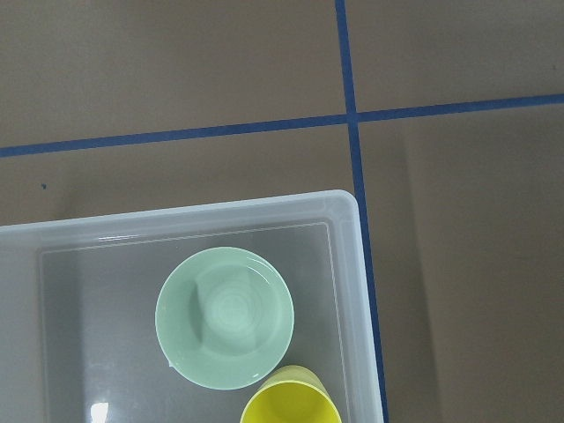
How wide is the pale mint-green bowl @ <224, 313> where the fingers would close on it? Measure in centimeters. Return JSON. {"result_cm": 12.0}
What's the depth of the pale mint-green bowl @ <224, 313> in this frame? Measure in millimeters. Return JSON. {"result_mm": 388}
